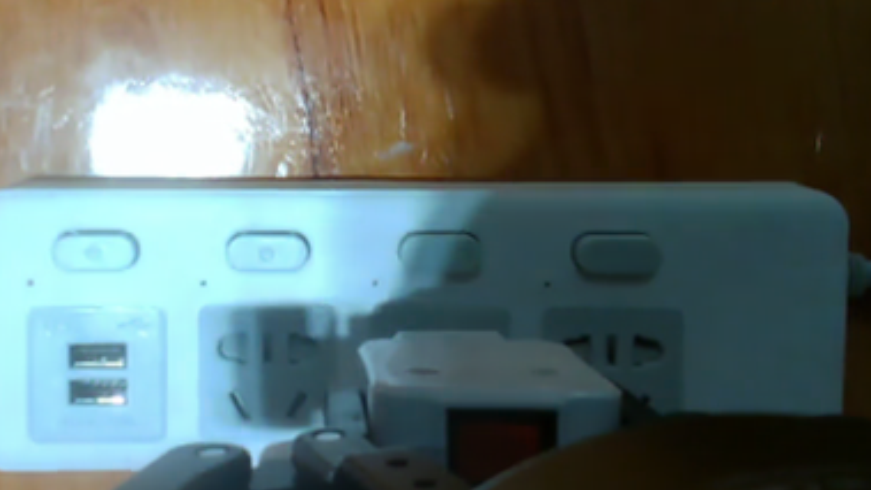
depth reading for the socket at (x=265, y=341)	10 inches
